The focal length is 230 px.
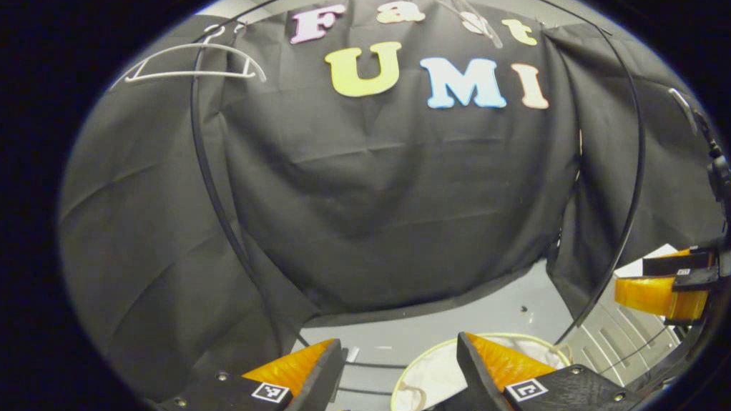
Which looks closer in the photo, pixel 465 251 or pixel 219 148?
pixel 219 148

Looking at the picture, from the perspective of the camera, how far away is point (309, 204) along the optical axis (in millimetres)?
915

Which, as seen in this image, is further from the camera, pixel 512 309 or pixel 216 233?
pixel 512 309

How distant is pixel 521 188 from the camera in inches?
33.92

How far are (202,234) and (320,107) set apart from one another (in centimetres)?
71.1

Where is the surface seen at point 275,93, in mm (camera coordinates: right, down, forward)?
(-385, -532, 792)

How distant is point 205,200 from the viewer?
749 millimetres

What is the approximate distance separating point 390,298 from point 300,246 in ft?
1.839

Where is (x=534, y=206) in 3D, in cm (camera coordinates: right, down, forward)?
(81.4, -1.9, 89.3)

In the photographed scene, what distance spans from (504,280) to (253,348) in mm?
1573

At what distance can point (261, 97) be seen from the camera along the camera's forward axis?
0.794m

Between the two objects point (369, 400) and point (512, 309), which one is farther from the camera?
point (512, 309)

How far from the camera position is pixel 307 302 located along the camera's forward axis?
121.1cm

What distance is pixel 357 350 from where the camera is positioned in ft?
3.430

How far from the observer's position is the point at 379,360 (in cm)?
95.8

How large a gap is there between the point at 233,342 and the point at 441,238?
3.828ft

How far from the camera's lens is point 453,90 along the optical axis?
2.519 feet
